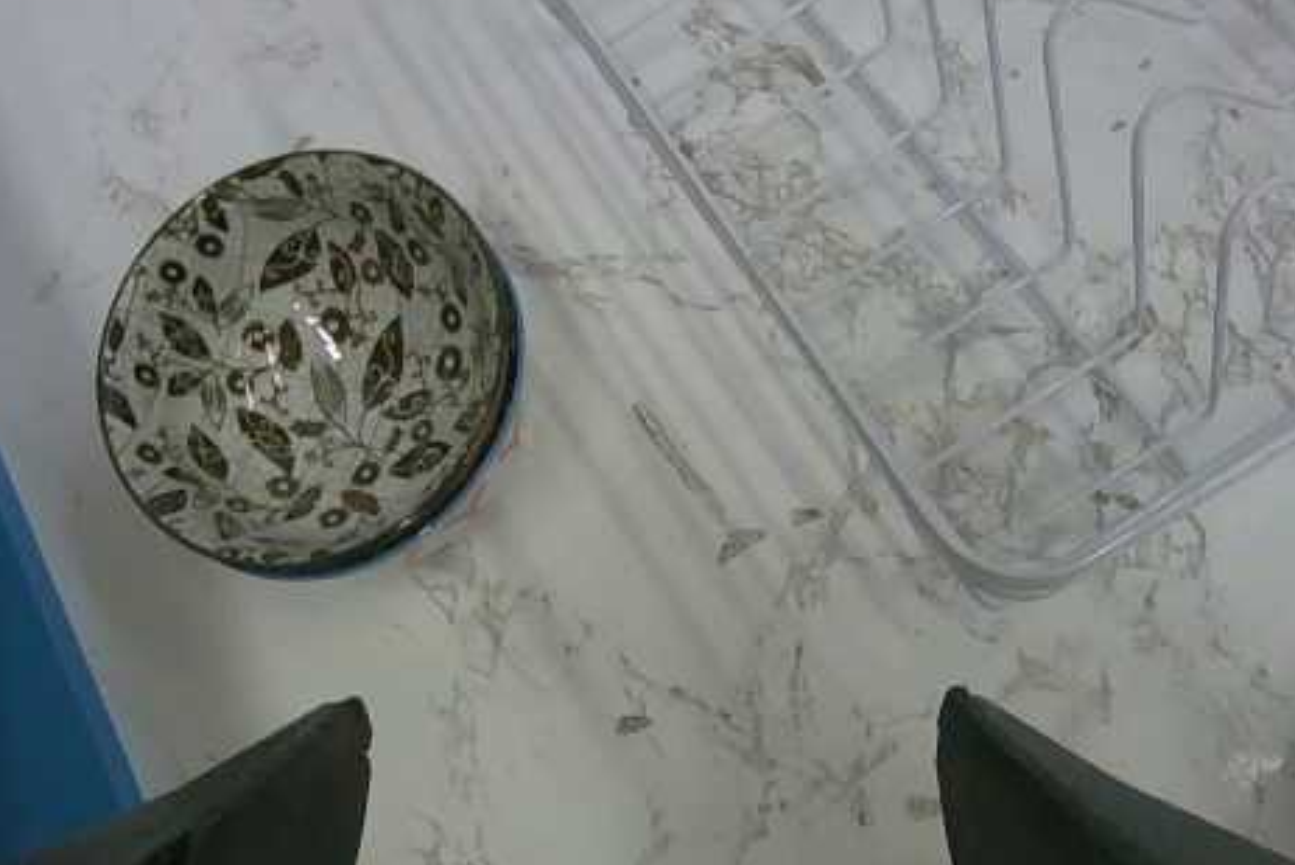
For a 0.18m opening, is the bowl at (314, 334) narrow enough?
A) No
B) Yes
B
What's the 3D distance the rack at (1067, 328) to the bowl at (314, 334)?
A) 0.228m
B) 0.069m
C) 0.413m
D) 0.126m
A
